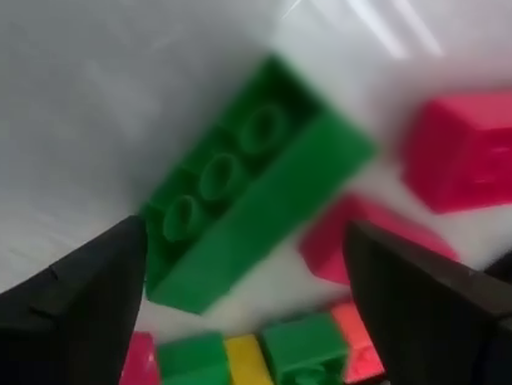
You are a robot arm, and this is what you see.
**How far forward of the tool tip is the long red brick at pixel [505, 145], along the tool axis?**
0.014 m.

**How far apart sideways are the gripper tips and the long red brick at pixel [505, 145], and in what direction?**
Right 0.074 m.

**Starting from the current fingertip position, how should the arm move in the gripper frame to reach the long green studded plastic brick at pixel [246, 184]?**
Left 0.001 m, up 0.018 m and back 0.007 m.

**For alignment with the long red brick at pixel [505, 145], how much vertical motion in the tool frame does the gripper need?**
Up 0.021 m.

